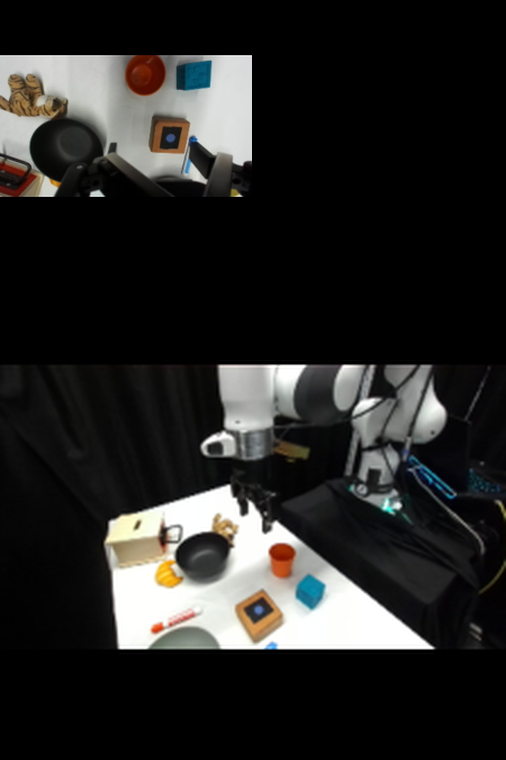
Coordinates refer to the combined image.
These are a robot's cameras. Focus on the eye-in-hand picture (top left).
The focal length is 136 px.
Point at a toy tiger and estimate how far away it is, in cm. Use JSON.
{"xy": [31, 100], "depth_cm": 30.3}
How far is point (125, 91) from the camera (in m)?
0.350
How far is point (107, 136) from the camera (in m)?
0.385
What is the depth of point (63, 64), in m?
0.331
